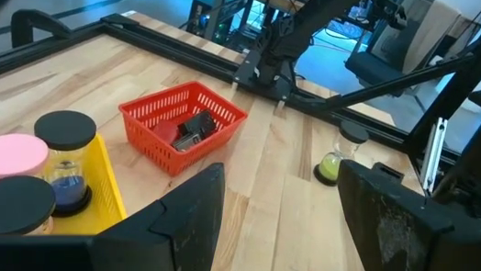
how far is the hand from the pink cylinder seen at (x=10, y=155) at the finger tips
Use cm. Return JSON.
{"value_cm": 22.1}

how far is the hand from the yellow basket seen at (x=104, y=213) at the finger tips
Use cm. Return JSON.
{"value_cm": 25.9}

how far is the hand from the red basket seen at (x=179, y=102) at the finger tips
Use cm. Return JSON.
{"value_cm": 39.5}

